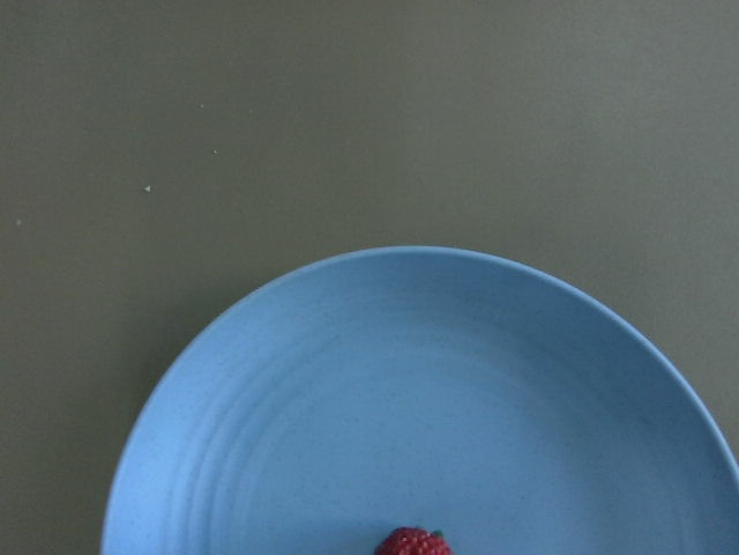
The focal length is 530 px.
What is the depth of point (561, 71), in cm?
20.2
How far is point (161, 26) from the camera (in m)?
0.224
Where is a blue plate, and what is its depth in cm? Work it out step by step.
Pixel: (447, 390)
Edges: (149, 401), (699, 401)
Span in pixels = 699 - 149 = 550 px
Real span ~ 18.4 cm
Distance from the camera = focal length * real span / span in pixels = 530 * 18.4 / 550 = 17.7 cm
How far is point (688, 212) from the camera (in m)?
0.192
